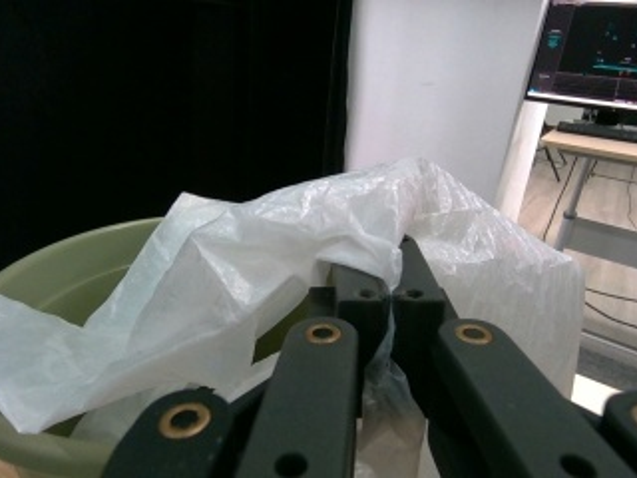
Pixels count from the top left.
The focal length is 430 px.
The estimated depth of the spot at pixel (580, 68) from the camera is 1.51 meters.
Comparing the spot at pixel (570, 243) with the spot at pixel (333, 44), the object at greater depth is the spot at pixel (570, 243).
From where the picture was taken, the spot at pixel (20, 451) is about 0.15 meters away.
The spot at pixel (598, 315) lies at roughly 1.77 meters from the camera.
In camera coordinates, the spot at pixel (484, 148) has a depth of 1.71 meters.
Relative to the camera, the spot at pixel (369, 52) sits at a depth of 1.84 meters.
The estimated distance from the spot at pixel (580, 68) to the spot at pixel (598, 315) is 1.00 meters.
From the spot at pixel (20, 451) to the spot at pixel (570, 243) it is 1.95 meters.
